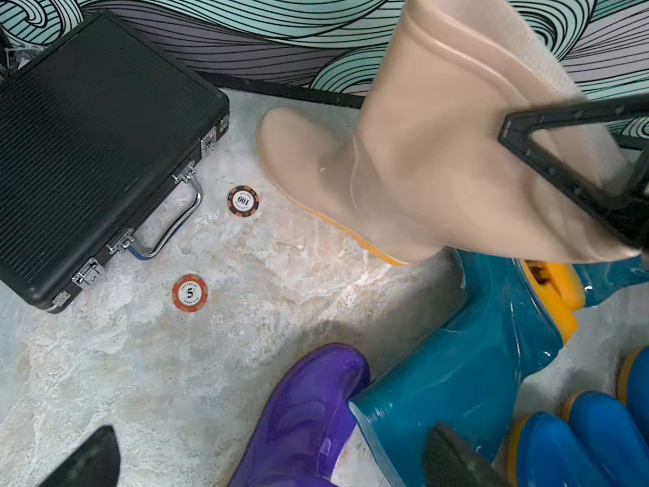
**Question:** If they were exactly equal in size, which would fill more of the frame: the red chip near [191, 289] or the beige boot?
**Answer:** the beige boot

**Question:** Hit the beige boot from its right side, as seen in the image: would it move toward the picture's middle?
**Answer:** yes

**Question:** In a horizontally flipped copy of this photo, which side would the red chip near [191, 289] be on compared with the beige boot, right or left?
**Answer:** right

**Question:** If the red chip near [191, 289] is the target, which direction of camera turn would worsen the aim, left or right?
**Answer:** right

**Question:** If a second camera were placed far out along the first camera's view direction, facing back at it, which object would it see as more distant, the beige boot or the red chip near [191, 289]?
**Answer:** the beige boot

